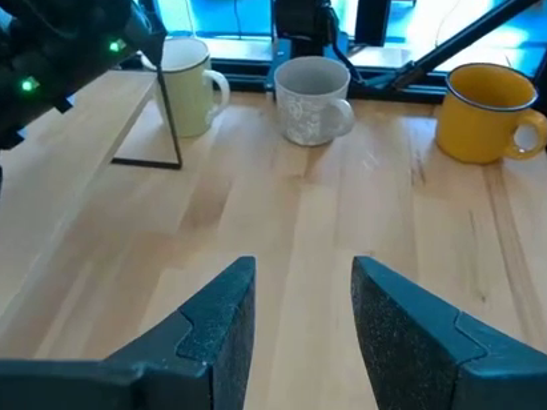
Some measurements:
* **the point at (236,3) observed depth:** 112 in
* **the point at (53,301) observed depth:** 19 in
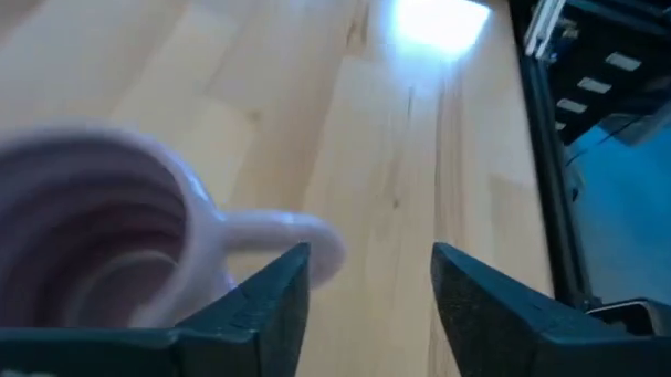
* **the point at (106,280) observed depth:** 6 in
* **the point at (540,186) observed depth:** 12 in
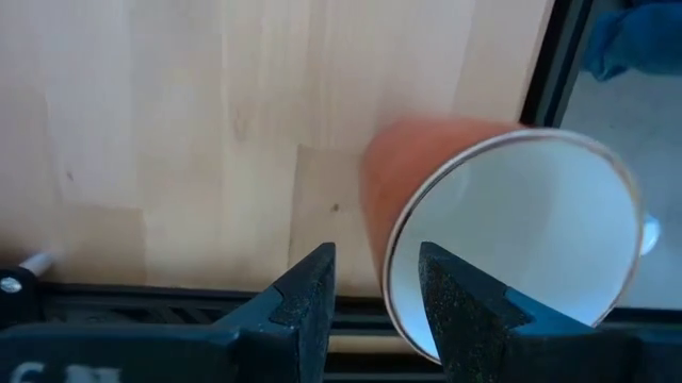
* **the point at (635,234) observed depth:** 5 in
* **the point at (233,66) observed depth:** 8 in
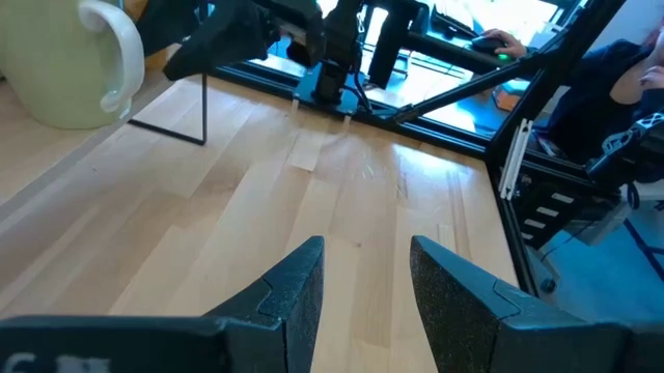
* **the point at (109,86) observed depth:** 10 in
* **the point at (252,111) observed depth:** 25 in
